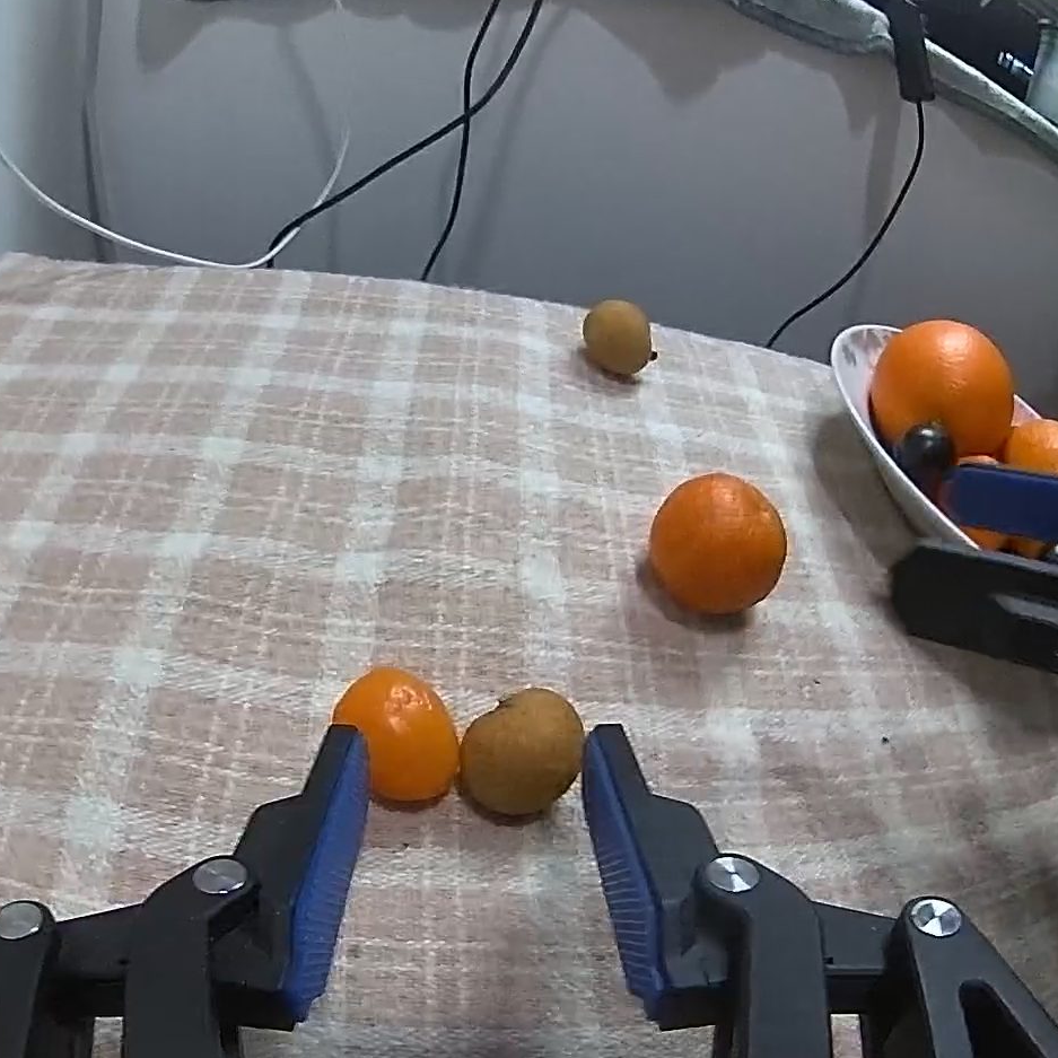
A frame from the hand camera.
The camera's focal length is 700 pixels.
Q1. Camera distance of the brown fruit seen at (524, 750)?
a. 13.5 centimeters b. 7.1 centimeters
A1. a. 13.5 centimeters

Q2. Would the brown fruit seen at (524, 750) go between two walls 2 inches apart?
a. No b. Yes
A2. b. Yes

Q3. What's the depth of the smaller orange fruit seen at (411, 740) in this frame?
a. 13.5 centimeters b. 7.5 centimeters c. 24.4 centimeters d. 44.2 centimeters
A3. a. 13.5 centimeters

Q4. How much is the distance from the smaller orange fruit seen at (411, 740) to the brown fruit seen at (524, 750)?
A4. 2.3 centimeters

